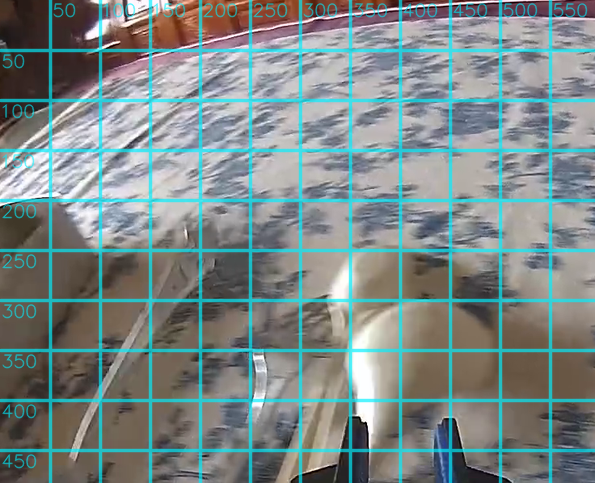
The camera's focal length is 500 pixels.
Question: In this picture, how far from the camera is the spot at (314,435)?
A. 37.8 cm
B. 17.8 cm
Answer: B. 17.8 cm

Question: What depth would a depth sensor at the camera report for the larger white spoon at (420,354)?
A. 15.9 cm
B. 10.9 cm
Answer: A. 15.9 cm

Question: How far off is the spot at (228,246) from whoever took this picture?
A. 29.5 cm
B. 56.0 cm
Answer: A. 29.5 cm

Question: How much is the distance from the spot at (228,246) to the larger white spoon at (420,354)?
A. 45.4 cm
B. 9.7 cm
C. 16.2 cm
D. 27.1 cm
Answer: C. 16.2 cm

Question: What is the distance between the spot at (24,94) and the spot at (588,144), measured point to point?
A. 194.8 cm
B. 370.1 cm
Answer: A. 194.8 cm

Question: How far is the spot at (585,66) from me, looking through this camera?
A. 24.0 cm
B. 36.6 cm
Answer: B. 36.6 cm

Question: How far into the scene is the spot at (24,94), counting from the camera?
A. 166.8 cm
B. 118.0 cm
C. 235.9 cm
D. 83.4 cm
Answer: A. 166.8 cm

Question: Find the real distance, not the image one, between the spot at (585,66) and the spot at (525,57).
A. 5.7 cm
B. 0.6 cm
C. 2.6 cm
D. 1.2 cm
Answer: A. 5.7 cm

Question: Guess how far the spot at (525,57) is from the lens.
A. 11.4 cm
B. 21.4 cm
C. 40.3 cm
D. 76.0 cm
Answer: C. 40.3 cm

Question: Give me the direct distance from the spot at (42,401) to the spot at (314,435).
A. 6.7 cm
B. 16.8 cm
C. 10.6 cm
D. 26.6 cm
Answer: B. 16.8 cm

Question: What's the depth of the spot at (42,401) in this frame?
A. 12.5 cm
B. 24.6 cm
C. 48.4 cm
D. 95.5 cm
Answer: B. 24.6 cm

